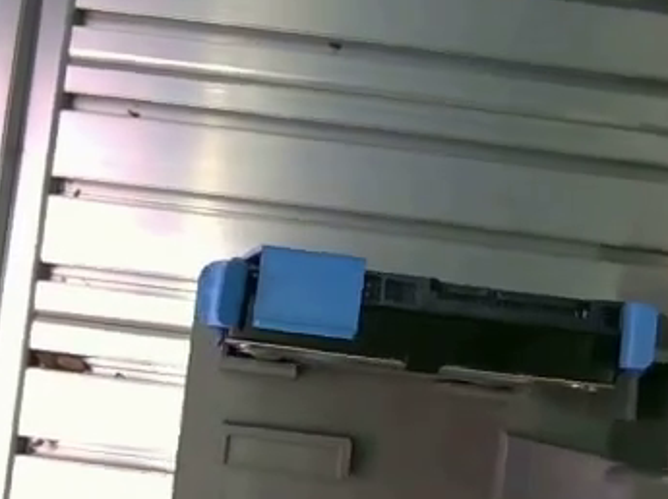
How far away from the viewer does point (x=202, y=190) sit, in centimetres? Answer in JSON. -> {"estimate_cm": 35.7}
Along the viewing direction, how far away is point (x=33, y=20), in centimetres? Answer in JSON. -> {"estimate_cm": 36.8}
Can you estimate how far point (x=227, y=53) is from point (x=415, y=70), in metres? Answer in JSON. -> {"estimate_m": 0.088}
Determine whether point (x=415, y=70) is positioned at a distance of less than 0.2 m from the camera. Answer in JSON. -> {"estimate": false}
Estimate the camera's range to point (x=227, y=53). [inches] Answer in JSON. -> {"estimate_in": 14.5}
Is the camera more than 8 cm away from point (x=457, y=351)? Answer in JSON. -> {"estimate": true}
